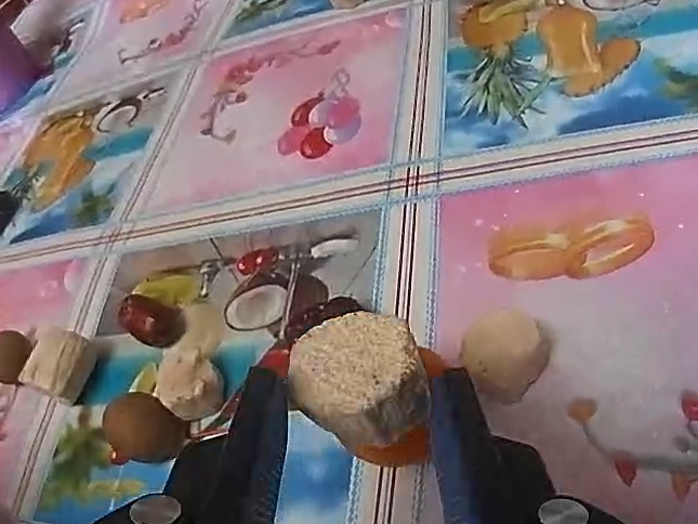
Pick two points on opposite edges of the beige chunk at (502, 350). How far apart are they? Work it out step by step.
Actual size: about 2.4 cm
Opposite edges: (471, 325), (536, 379)
Size in pixels = sqrt((536 - 471)^2 + (379 - 325)^2) = 85 px
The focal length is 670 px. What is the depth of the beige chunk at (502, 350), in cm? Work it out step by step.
Depth = focal length * actual size / size in pixels = 670 * 2.4 / 85 = 18.9 cm
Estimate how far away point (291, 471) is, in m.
0.190
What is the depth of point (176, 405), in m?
0.205
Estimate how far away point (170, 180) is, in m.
0.320
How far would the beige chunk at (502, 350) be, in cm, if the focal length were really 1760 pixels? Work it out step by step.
Depth = focal length * actual size / size in pixels = 1760 * 2.4 / 85 = 49.7 cm
